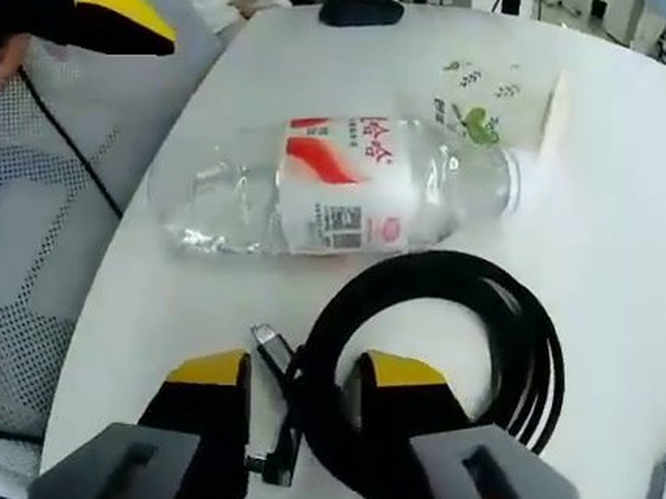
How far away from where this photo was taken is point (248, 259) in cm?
15.7

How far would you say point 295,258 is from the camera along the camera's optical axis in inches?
6.16

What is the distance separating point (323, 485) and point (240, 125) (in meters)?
0.221

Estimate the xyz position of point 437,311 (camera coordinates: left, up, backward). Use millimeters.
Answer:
(-46, -28, -139)

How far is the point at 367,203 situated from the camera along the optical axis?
115mm

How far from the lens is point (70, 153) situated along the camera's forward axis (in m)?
0.166

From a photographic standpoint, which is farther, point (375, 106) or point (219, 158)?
point (375, 106)

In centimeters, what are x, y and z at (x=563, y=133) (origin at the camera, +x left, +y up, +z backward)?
(-18.3, 8.1, -19.9)

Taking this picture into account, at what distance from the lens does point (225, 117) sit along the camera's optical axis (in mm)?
222

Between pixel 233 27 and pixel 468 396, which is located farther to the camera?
pixel 233 27

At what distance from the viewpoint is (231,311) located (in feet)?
0.469

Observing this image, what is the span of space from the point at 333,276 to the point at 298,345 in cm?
3.5

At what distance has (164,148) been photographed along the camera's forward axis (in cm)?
20.8

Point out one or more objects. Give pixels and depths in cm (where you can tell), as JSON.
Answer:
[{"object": "clear water bottle", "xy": [343, 194]}, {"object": "coiled black cable", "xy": [468, 311]}, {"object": "black mouse", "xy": [362, 7], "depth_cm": 29.7}]

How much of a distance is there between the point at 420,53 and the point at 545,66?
147mm

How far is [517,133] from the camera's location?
134mm

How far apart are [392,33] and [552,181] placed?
0.773 feet
